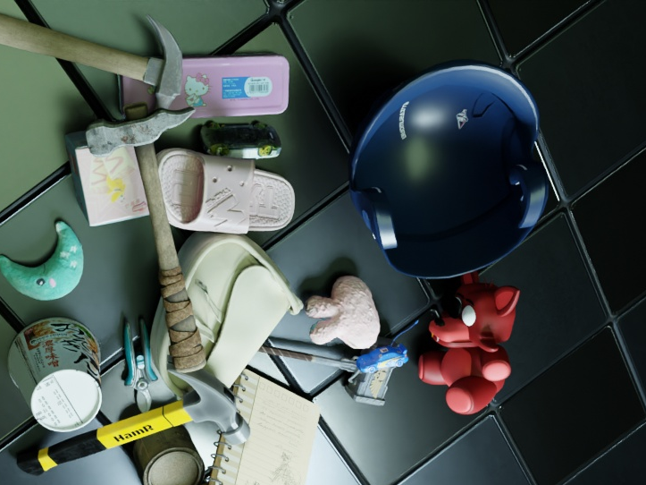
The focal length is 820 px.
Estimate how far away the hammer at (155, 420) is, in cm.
109.4
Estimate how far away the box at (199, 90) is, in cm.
100.7
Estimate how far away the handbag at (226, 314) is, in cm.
107.4
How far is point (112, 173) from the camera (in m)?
0.942
